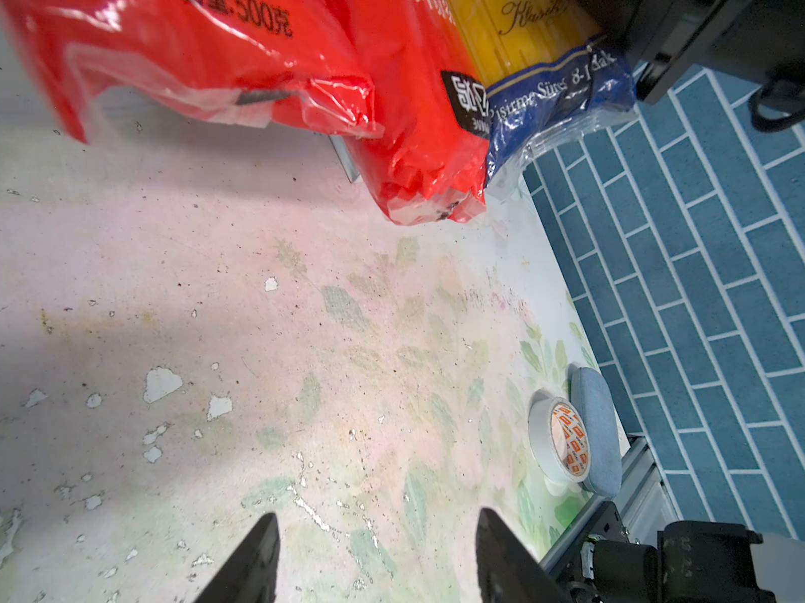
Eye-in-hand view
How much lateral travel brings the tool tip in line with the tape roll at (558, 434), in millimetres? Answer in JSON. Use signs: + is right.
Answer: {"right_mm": 216}
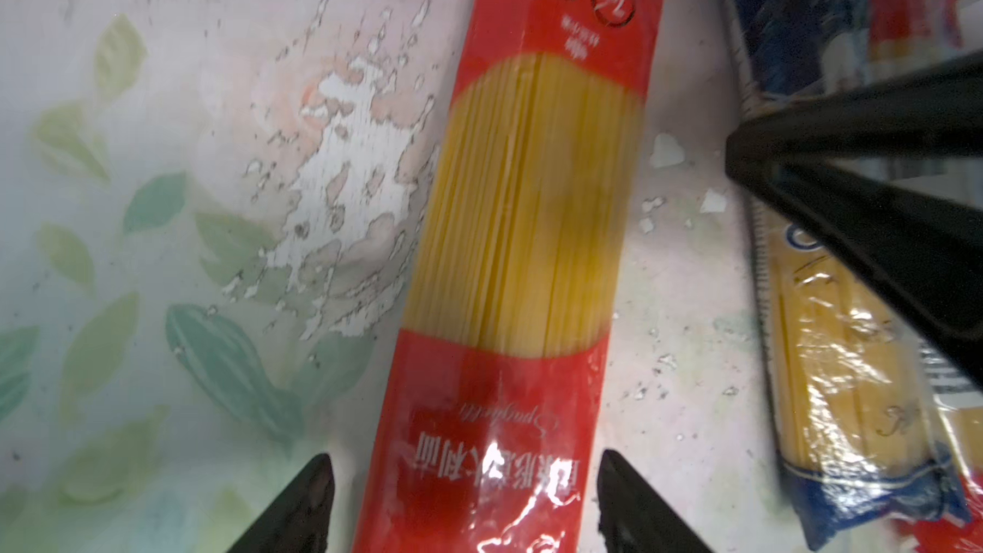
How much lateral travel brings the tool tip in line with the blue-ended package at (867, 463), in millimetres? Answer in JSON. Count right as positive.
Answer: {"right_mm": 177}
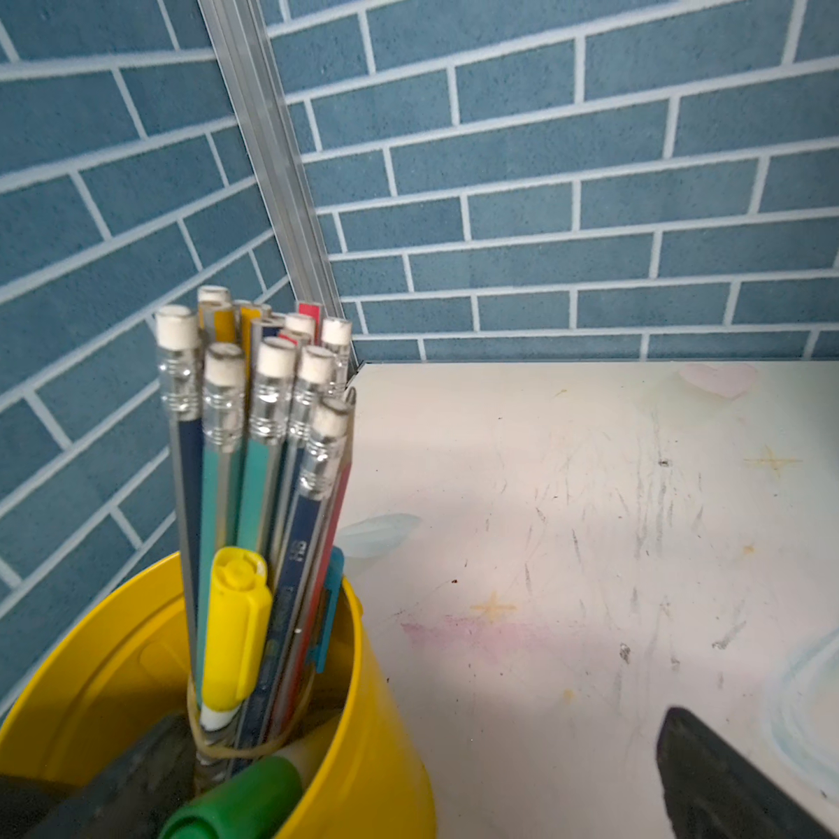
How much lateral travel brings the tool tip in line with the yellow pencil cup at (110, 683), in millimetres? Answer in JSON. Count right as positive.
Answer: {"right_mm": -98}
